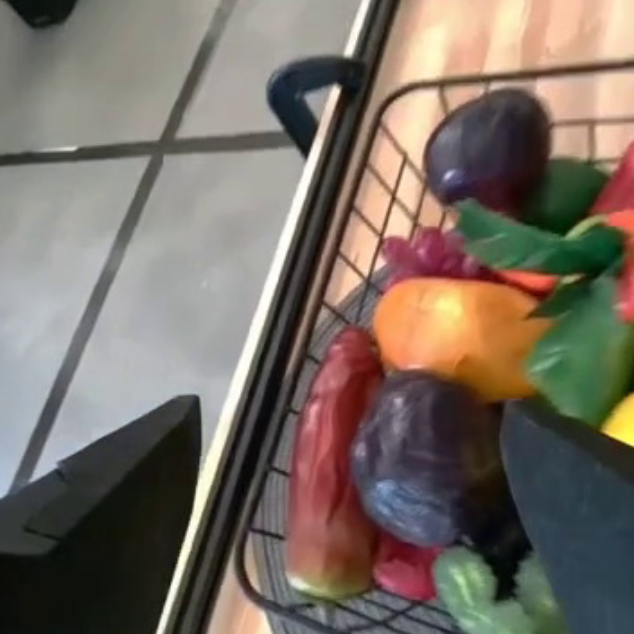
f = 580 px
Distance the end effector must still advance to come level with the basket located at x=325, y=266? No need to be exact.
About 0.33 m.
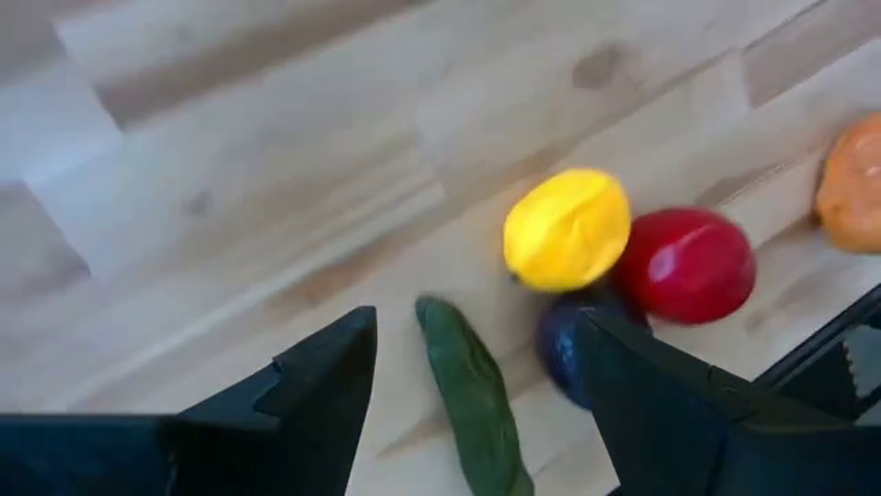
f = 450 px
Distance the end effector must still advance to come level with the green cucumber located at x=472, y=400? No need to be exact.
About 0.09 m.
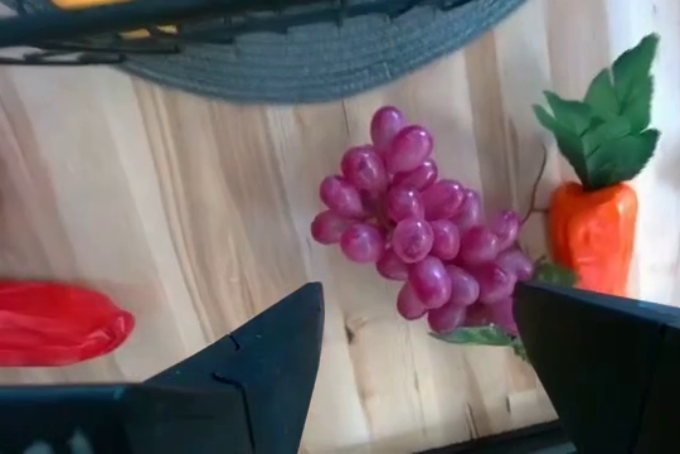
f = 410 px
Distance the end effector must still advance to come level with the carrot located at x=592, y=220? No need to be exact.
About 0.09 m.
